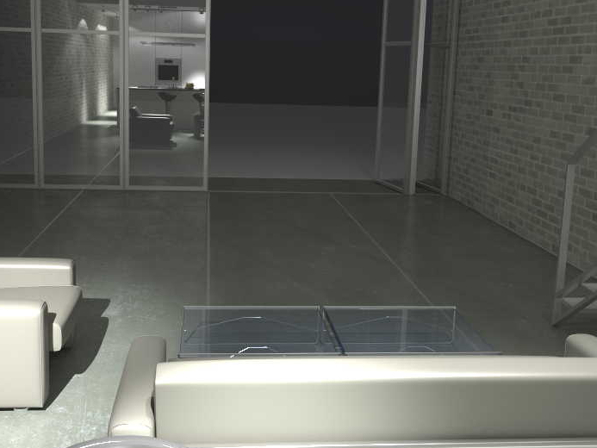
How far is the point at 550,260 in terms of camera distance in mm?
7055

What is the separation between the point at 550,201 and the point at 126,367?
5.40 m

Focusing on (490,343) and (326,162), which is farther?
(326,162)

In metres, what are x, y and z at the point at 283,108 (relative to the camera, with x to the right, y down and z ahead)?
(-0.56, -4.42, 28.97)

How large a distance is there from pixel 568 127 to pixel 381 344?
12.6ft

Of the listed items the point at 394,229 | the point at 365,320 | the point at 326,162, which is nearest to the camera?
the point at 365,320

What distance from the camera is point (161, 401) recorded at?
252cm

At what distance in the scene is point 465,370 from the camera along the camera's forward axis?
262 cm

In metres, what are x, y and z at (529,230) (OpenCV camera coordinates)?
(2.34, 0.06, 7.82)

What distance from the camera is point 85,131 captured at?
382 inches

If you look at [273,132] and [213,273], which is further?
[273,132]

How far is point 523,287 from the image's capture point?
616 cm

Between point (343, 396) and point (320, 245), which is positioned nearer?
point (343, 396)

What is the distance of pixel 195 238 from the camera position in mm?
7411

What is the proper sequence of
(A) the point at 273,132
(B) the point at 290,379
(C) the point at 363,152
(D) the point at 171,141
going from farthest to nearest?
(A) the point at 273,132
(C) the point at 363,152
(D) the point at 171,141
(B) the point at 290,379

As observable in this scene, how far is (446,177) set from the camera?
34.0 feet

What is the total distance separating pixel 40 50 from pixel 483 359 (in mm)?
8213

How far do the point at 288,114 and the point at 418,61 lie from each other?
15.8 metres

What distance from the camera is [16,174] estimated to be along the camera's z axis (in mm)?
9725

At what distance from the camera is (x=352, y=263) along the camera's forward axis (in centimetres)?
670

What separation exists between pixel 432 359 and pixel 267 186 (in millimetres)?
8073

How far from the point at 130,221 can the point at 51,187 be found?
90.8 inches

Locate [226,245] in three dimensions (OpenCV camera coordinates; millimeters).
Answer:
(-673, 197, 7181)
